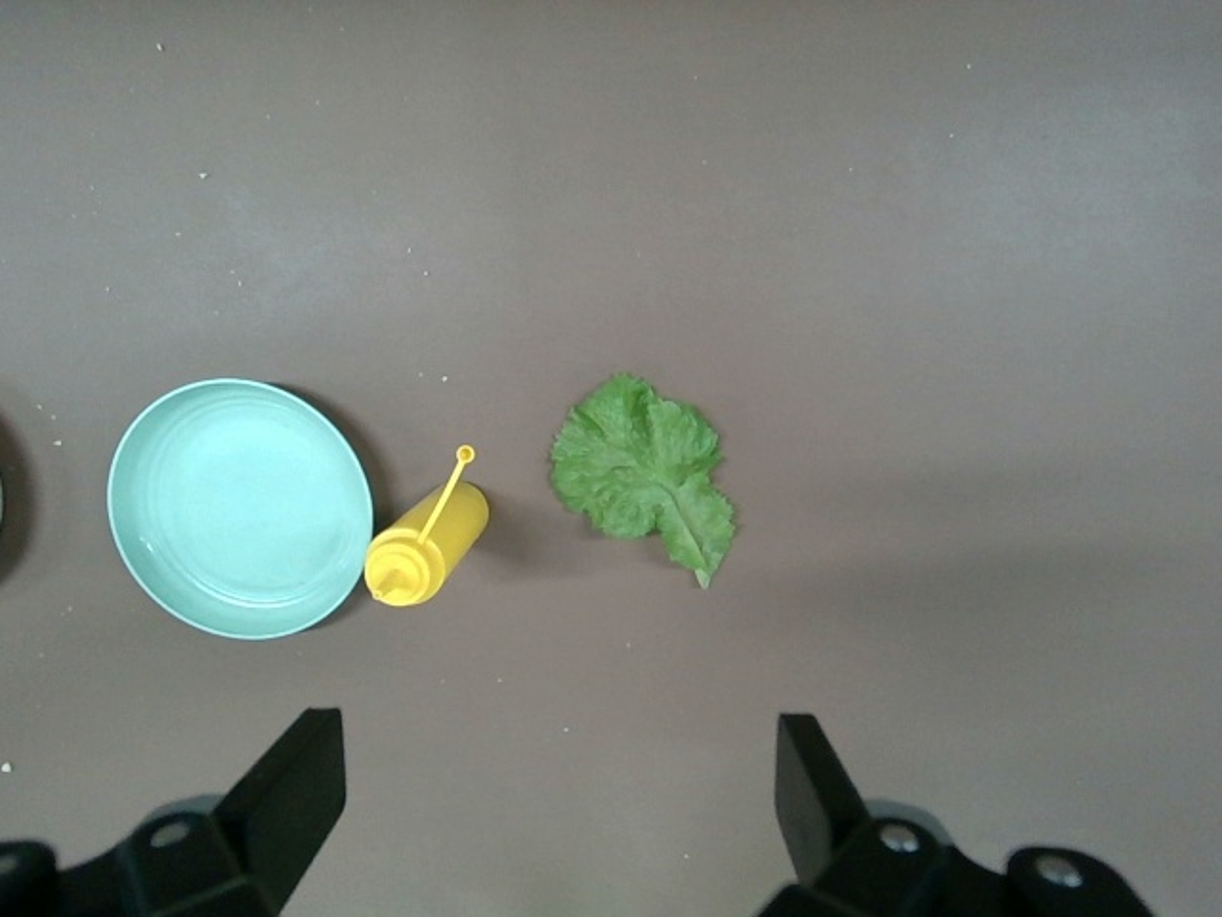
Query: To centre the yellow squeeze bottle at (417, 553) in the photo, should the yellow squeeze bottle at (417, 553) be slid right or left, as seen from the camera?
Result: right
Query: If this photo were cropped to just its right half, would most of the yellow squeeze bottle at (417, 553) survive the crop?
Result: no
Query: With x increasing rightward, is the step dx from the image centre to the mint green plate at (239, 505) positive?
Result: no
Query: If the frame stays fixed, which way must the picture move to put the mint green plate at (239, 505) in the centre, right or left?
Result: right
